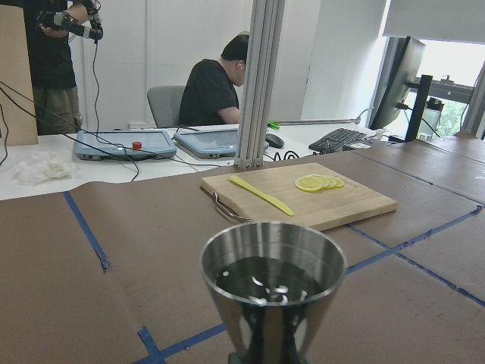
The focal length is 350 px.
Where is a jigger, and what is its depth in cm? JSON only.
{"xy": [273, 274], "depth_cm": 21.5}
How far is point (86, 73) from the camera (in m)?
2.318
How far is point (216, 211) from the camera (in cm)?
62.3
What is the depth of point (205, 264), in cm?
19.5
